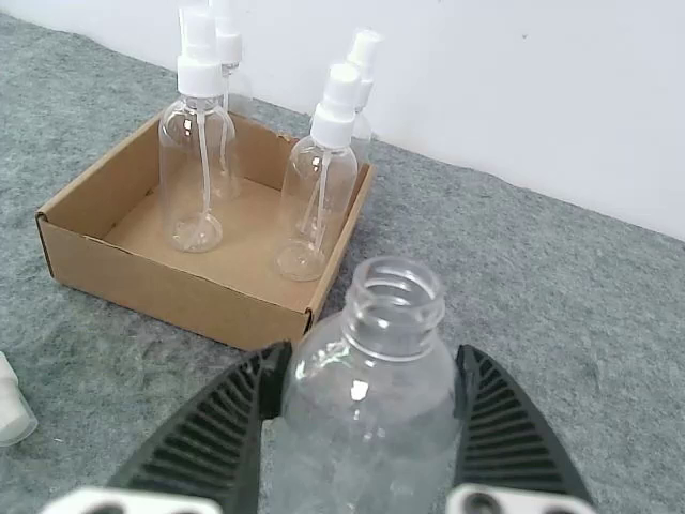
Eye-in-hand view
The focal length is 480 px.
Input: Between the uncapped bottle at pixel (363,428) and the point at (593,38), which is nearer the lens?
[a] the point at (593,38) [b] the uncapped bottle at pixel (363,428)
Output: b
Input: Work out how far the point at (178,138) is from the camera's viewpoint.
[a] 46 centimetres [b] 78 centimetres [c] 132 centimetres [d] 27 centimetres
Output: d
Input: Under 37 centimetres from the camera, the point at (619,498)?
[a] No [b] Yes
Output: b
